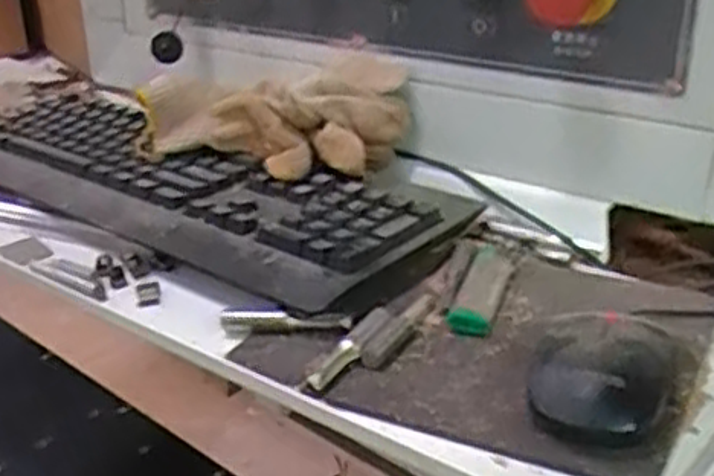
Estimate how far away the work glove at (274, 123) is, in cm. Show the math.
Edge pixels: (143, 128), (411, 115)
True span ≈ 18.9 cm
Span in the image = √((411 - 143)² + (128 - 115)²) = 268 px
Focal length ≈ 950 px
Depth = focal length × true span / span in the image = 950 × 18.9 / 268 = 67.0 cm
